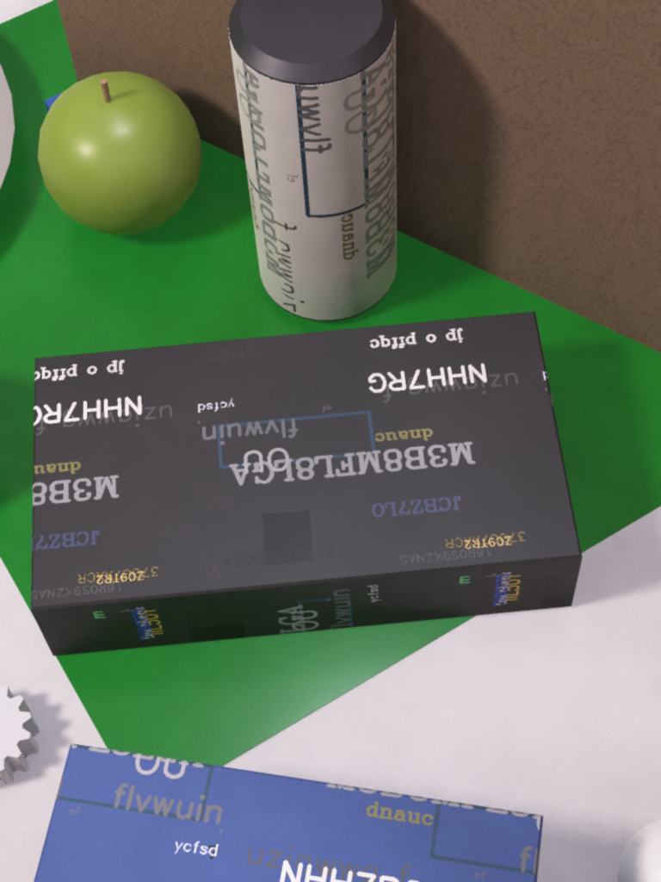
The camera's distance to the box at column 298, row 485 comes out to 50.4cm.
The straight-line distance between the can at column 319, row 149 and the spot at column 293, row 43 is 3.7cm.
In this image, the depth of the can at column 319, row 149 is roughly 49.7cm.
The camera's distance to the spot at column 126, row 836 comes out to 42.1cm.
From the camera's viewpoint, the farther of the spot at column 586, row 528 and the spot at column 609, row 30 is the spot at column 586, row 528.
